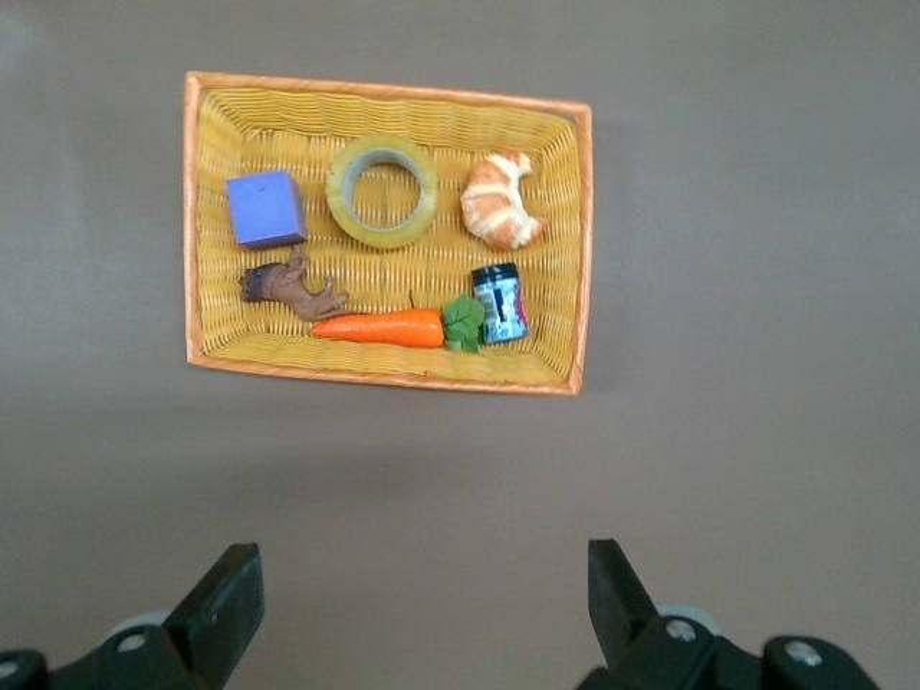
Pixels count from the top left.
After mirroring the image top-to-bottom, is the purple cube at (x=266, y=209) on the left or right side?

Left.

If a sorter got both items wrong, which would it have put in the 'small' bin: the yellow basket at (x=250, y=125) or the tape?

The yellow basket.

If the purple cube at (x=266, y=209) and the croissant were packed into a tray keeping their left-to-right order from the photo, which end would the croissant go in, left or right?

Right.

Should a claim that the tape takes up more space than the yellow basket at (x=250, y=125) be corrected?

Yes.

